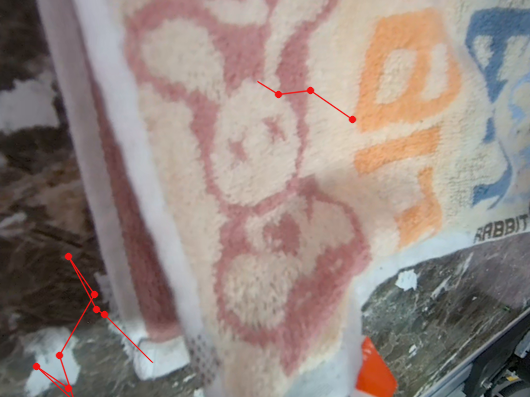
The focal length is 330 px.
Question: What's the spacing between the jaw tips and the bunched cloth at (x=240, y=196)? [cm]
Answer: 5.3 cm in a straight line.

